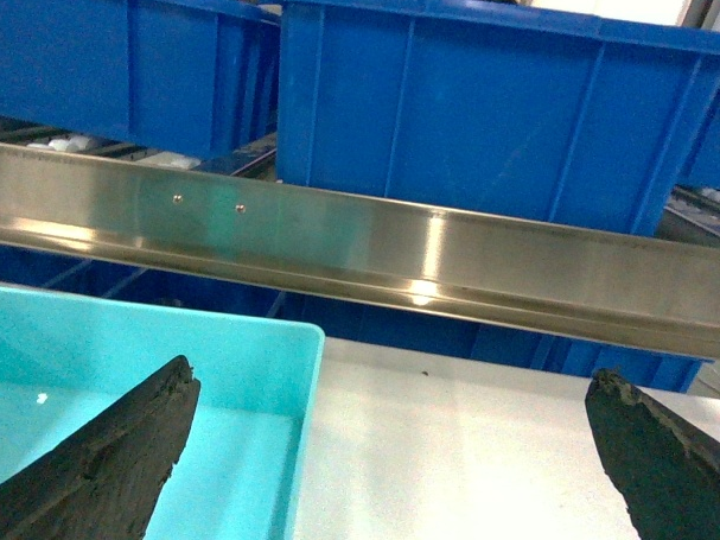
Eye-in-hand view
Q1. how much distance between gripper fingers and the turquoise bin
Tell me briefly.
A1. About 404 millimeters.

